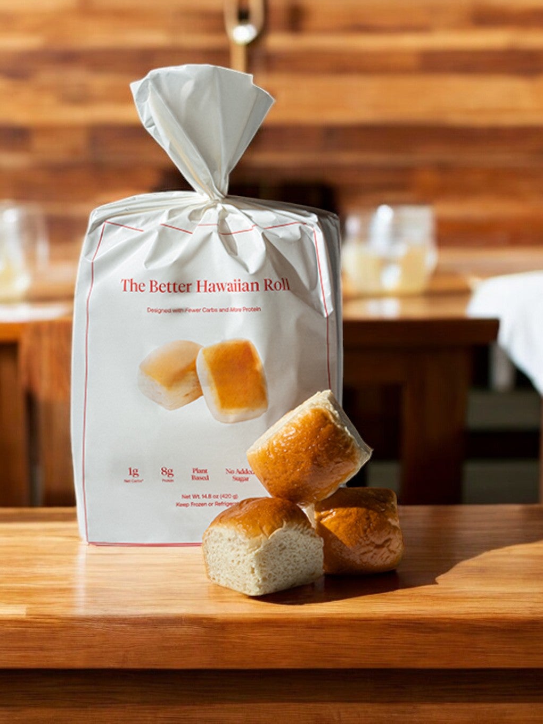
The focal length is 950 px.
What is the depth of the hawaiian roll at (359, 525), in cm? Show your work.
Edges: (316, 529), (401, 529)
Actual size ≈ 6.1 cm
Apparent size = 401 - 316 = 85 px
Distance from the camera = focal length · actual size / apparent size = 950 · 6.1 / 85 = 68.2 cm
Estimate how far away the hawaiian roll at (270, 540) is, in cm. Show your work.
Edges: (201, 546), (322, 546)
Actual size ≈ 8.3 cm
Apparent size = 322 - 201 = 121 px
Distance from the camera = focal length · actual size / apparent size = 950 · 8.3 / 121 = 65.2 cm
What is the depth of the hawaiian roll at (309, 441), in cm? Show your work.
Edges: (262, 485), (352, 424)
Actual size ≈ 7.7 cm
Apparent size = √((352 - 262)² + (485 - 424)²) = 109 px
Distance from the camera = focal length · actual size / apparent size = 950 · 7.7 / 109 = 67.1 cm
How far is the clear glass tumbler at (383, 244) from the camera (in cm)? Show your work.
Edges: (341, 250), (437, 250)
Actual size ≈ 15.5 cm
Apparent size = 437 - 341 = 96 px
Distance from the camera = focal length · actual size / apparent size = 950 · 15.5 / 96 = 153.4 cm
